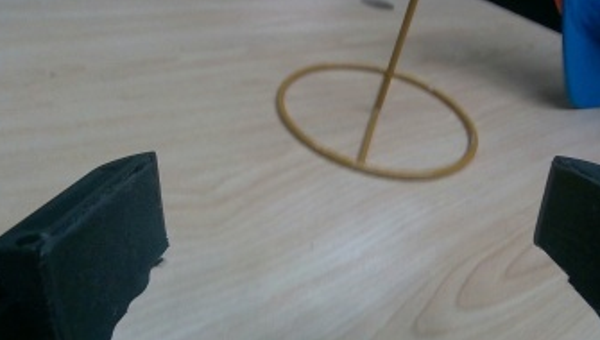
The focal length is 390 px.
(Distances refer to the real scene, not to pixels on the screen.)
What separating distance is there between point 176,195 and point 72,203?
150 millimetres

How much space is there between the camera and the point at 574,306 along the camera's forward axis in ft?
0.633

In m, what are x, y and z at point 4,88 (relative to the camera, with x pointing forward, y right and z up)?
(0.267, -0.200, 0.056)

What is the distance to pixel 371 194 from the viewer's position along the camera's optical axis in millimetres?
238

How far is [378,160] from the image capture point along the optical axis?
264 mm

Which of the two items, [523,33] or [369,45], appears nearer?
[369,45]

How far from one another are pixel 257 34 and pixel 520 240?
307mm

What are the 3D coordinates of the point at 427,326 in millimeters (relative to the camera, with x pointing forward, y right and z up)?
(174, 57, -70)

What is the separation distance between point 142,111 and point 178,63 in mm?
78

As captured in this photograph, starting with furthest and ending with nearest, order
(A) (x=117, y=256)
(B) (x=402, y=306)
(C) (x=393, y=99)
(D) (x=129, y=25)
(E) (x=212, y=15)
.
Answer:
(E) (x=212, y=15) → (D) (x=129, y=25) → (C) (x=393, y=99) → (B) (x=402, y=306) → (A) (x=117, y=256)

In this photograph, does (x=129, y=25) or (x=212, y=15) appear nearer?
(x=129, y=25)

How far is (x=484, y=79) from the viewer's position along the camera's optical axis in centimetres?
39.9

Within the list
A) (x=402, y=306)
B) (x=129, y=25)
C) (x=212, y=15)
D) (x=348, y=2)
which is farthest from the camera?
(x=348, y=2)

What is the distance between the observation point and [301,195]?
0.227 m

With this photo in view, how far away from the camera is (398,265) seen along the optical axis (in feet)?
0.651

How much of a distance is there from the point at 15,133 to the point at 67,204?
0.214 m

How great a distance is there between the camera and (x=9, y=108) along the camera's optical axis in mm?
252

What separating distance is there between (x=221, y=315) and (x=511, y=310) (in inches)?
5.40

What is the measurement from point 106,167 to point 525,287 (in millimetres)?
205

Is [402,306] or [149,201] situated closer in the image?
[149,201]

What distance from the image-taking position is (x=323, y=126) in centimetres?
28.7

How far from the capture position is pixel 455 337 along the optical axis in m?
0.172

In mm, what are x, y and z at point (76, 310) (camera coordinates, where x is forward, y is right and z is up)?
(63, -35, -22)
